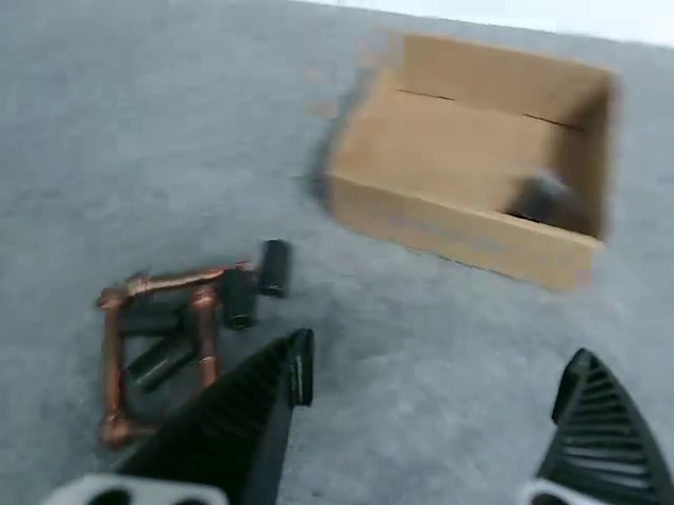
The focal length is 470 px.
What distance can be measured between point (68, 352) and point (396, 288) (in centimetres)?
18.5

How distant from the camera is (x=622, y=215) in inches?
11.93

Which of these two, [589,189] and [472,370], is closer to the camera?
[472,370]

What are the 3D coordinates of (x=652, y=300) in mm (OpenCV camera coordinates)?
(172, 27, 271)

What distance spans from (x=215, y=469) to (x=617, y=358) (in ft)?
0.789

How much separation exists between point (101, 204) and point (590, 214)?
30.3cm

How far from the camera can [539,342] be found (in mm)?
258

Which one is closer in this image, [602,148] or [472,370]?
[472,370]

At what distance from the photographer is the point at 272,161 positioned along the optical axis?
13.07 inches

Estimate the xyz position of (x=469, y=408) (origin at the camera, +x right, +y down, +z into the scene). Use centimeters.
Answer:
(6.1, 7.9, 24.1)

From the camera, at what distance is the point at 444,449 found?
23.1cm

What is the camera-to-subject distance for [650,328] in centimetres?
26.2

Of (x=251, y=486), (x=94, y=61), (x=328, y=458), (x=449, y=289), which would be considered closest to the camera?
(x=251, y=486)

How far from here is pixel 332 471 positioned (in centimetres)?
22.6

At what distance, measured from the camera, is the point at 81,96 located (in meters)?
0.371

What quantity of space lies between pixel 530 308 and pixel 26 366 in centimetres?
27.8

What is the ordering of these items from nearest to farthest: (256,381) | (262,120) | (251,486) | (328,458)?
(251,486)
(256,381)
(328,458)
(262,120)

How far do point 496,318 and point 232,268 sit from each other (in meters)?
0.154

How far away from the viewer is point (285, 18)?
0.422 meters

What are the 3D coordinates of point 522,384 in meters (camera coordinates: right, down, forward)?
(0.090, 0.068, 0.247)

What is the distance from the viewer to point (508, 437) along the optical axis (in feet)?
0.768

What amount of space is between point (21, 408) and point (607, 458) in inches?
10.80
